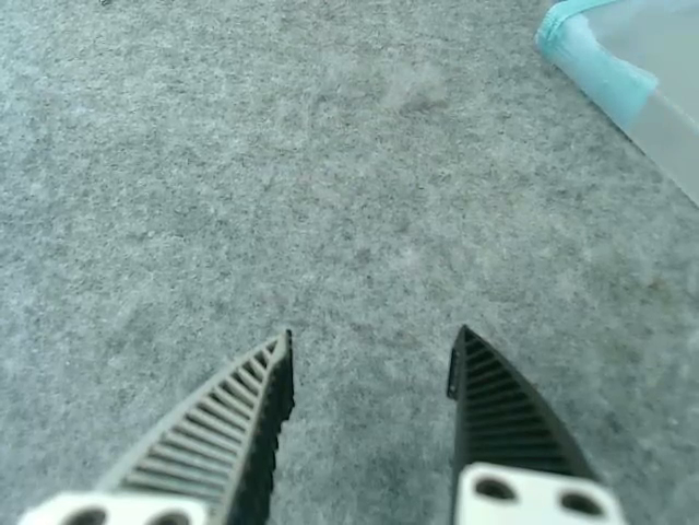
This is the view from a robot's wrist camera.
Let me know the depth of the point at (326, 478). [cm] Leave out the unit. 15.5
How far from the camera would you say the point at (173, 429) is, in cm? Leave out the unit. 9.2
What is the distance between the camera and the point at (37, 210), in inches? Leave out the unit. 8.1
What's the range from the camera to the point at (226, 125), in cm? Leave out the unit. 22.7
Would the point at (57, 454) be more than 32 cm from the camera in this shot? no
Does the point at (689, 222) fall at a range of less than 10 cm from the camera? no
